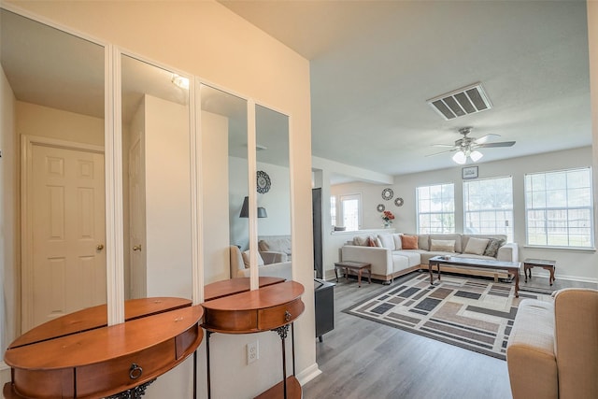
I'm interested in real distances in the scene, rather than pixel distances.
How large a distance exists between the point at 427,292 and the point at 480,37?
3.68 metres

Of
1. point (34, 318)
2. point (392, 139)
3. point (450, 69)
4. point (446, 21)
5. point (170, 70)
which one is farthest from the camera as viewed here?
point (392, 139)

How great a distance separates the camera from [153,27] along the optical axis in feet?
4.37

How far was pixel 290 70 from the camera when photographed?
201 centimetres

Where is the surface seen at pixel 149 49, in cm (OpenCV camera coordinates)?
(-79, -79, 132)

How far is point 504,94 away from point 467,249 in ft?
13.3

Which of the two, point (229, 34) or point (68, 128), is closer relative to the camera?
point (68, 128)

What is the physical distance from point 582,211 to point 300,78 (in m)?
6.12

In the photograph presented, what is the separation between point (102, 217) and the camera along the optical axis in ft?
3.79

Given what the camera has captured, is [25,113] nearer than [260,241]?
Yes

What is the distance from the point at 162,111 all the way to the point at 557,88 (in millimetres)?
3612

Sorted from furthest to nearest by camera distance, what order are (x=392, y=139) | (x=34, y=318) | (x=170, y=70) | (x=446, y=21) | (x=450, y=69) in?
(x=392, y=139), (x=450, y=69), (x=446, y=21), (x=170, y=70), (x=34, y=318)

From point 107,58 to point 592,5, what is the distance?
2236 mm

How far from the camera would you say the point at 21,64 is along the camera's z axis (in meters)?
1.03

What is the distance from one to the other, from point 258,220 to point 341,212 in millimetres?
7447

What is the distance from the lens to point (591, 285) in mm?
4410

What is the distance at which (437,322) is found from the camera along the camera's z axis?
9.62ft

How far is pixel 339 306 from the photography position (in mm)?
3613

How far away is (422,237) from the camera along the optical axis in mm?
6492

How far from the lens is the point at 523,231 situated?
536 cm

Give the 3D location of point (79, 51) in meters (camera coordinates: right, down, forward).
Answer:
(-1.00, -0.68, 1.15)

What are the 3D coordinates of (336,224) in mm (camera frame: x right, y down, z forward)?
(1377, 918, 9133)

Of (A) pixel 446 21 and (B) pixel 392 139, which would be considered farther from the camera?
(B) pixel 392 139
